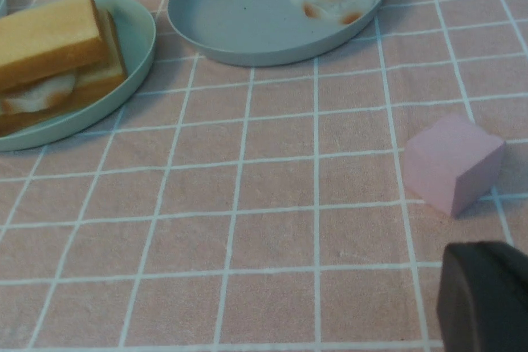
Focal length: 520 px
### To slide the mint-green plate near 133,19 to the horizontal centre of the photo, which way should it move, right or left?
Right

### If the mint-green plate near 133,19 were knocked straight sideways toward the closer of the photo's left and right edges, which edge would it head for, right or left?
Left

